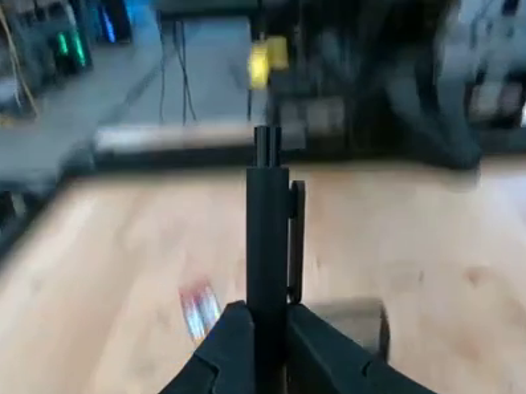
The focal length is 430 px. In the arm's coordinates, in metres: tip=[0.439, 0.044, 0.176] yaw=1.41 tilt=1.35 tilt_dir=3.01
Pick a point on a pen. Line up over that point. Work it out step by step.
Pen: pixel (265, 254)
Spot straight below the gripper: (268, 318)
Gap right in the picture ≈ 0.000 m
Gap up in the picture ≈ 0.001 m
Picture right, in the arm's axes = (cos(yaw), sin(yaw)) = (cos(1.41), sin(1.41)) = (0.160, 0.987)
Picture up, in the arm's axes = (-sin(yaw), cos(yaw)) = (-0.987, 0.160)
Move = gap right × picture right + gap up × picture up = 0.000 × (0.160, 0.987) + 0.001 × (-0.987, 0.160) = (-0.001, 0.000) m
Target = tip + move = (0.439, 0.044) + (-0.001, 0.000) = (0.438, 0.044) m
Length of the move = √((-0.001)² + 0.000²) = 0.001 m
Already lined up (within 0.02 m)? 0.001 < 0.02, so yes
